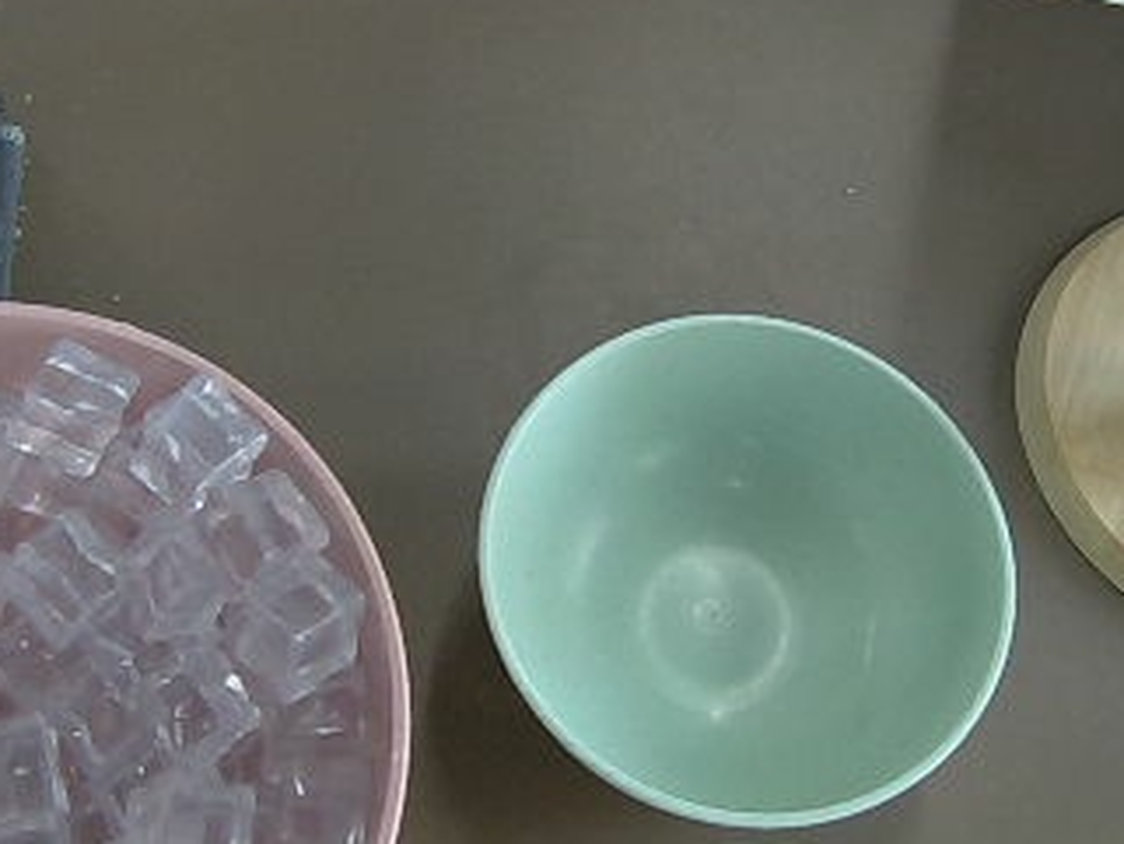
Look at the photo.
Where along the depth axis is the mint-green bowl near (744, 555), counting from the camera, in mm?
Depth: 450 millimetres.

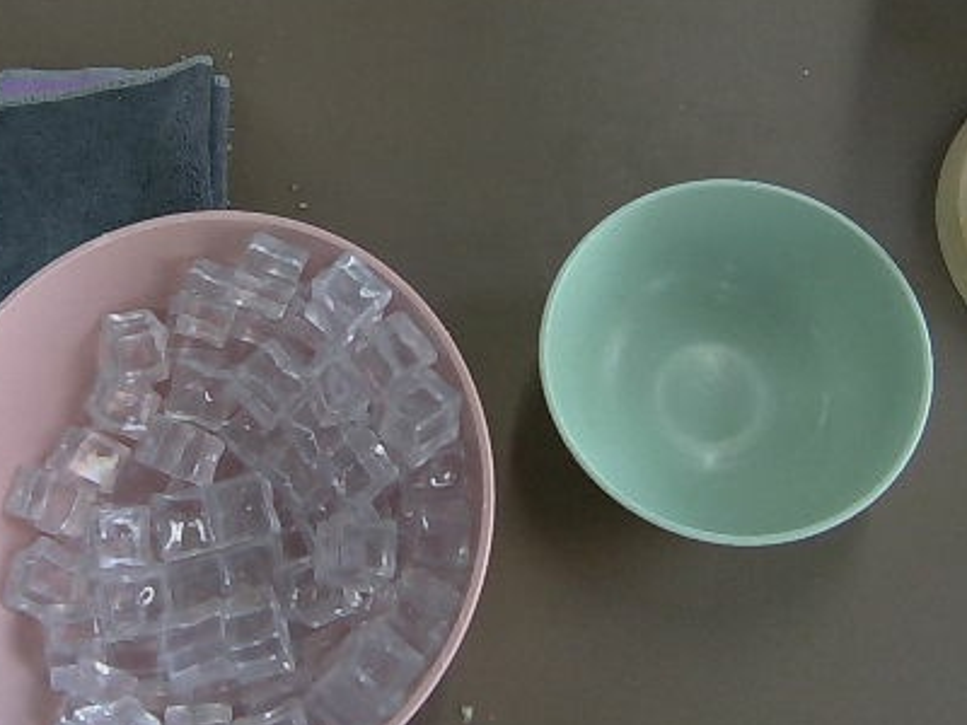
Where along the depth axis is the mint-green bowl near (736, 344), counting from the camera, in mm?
Depth: 440 millimetres.

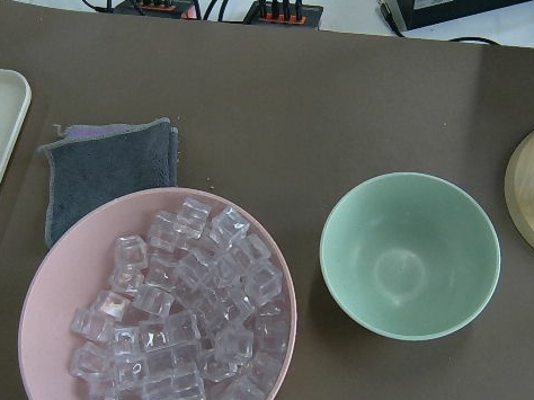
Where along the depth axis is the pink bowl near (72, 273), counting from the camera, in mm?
Depth: 408 millimetres.

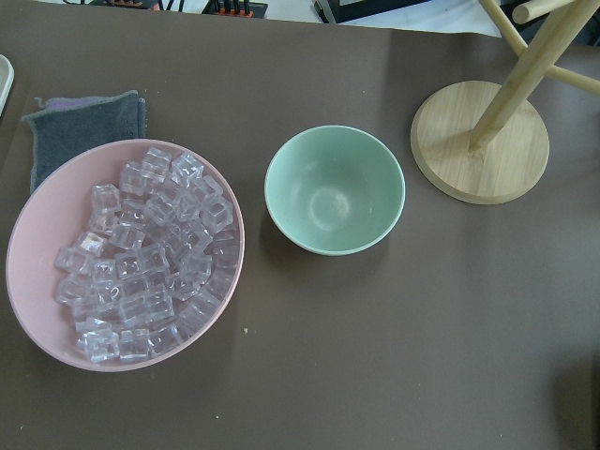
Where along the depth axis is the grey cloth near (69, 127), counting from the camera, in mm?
Depth: 497 millimetres.

